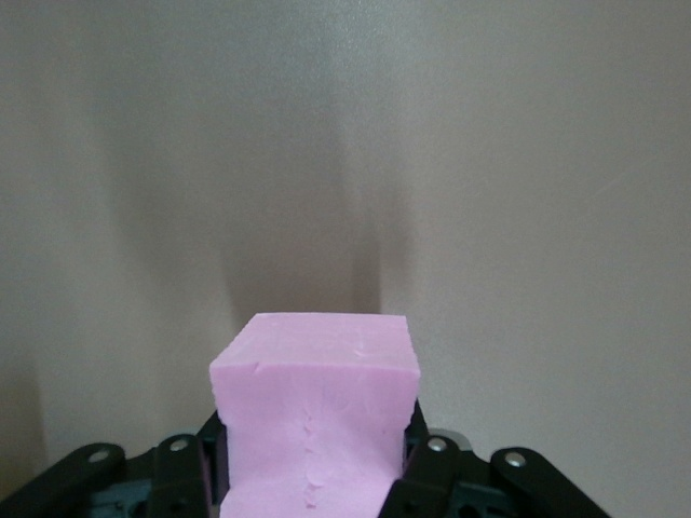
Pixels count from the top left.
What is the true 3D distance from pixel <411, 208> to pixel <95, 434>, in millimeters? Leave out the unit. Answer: 203
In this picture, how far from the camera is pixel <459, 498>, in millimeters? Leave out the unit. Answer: 100
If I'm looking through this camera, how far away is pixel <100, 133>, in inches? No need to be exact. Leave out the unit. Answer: 8
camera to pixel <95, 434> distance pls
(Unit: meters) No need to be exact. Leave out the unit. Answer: 0.22
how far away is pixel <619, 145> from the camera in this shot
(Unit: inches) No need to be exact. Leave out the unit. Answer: 8
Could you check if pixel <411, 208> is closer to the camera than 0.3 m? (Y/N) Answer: Y
